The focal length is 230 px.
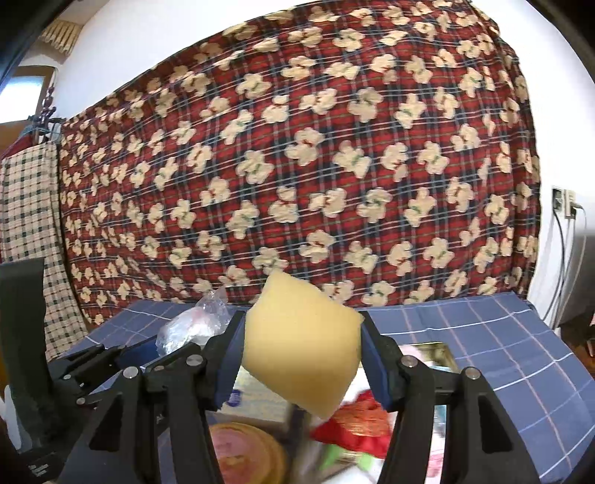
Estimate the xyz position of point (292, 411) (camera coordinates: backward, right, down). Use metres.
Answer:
(-0.214, -0.009, 0.174)

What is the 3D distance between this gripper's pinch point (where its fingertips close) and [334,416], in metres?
0.137

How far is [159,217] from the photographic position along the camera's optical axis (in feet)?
1.626

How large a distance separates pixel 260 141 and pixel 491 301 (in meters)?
0.652

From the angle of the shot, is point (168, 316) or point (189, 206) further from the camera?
point (168, 316)

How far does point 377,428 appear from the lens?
161mm

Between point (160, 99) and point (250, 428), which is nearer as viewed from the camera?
point (250, 428)

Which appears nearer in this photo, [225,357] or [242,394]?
[225,357]

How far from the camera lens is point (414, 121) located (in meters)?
0.369

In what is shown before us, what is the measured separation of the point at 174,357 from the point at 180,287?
504 mm

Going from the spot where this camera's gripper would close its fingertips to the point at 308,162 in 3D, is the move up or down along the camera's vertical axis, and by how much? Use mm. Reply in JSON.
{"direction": "up", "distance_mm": 219}

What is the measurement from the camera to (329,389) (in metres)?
0.092

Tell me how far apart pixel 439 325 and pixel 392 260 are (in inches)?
6.96

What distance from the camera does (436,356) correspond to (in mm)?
280

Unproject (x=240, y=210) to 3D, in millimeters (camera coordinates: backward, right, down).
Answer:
(-462, -127, -95)

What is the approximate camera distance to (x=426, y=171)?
401 millimetres

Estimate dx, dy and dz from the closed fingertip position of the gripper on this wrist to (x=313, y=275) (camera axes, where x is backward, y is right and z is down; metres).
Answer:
(-0.374, 0.028, 0.005)

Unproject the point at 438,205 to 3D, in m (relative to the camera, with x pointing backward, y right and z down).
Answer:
(-0.416, 0.297, -0.108)

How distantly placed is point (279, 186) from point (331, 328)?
1.258ft

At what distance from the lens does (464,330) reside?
35.5 cm

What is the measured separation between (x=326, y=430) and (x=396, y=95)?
55.5cm

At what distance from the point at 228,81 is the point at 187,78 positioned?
11.2 centimetres

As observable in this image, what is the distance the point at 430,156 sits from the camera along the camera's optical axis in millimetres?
389

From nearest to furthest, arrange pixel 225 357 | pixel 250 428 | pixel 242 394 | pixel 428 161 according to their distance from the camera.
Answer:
pixel 225 357, pixel 250 428, pixel 242 394, pixel 428 161

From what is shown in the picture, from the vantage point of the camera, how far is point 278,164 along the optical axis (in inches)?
16.66

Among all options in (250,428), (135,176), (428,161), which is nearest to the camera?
(250,428)

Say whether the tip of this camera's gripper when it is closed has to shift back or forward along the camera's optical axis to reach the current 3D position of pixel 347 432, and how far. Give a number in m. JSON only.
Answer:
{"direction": "forward", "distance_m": 0.030}
